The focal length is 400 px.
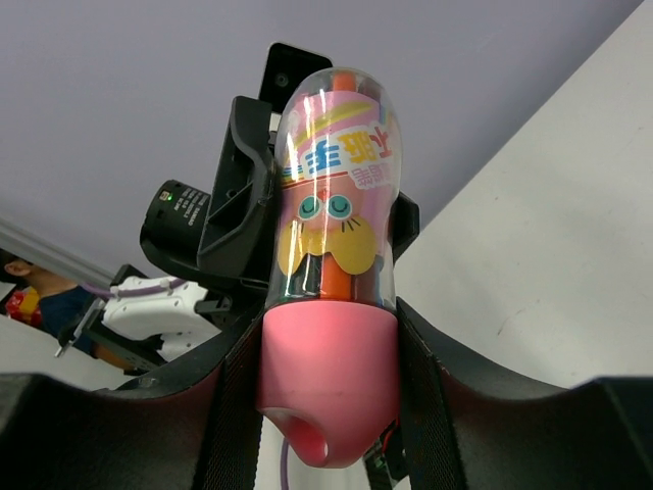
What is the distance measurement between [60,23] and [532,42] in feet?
2.18

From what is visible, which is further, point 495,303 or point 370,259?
point 495,303

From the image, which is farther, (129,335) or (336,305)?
(129,335)

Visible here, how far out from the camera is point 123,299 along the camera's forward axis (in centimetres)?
45.2

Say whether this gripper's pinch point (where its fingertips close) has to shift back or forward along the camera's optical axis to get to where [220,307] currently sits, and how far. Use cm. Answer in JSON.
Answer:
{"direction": "forward", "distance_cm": 19.1}

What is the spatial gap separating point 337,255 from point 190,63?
552 mm

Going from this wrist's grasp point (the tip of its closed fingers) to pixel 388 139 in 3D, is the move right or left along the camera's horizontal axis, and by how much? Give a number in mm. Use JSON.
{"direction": "right", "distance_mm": 20}

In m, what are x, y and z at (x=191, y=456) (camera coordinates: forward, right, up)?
(0.065, -0.024, -0.034)

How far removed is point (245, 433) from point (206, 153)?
581mm

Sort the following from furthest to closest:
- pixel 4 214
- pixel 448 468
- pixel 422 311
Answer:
pixel 4 214, pixel 422 311, pixel 448 468

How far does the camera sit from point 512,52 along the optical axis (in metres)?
0.61

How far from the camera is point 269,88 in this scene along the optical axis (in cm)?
25.0

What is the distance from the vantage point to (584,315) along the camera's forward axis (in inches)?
15.52

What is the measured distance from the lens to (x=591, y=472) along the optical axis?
0.123 ft

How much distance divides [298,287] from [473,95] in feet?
2.08

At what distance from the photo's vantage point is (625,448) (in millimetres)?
33

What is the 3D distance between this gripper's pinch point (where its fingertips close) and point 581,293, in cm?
36.5

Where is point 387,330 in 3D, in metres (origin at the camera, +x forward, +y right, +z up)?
(0.110, 0.014, -0.022)

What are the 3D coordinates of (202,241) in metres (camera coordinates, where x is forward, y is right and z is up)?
(0.191, -0.063, 0.005)

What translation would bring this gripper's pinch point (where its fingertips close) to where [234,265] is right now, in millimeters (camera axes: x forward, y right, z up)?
(28, -43, 11)

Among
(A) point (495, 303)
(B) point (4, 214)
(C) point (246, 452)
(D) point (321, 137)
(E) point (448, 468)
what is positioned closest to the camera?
(E) point (448, 468)

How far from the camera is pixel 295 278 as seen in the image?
113 millimetres

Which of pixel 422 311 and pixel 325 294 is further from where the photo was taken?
pixel 422 311

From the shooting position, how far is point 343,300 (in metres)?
0.11

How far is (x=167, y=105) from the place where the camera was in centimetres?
57.7

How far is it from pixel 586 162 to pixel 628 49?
0.625 ft

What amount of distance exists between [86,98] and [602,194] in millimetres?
677
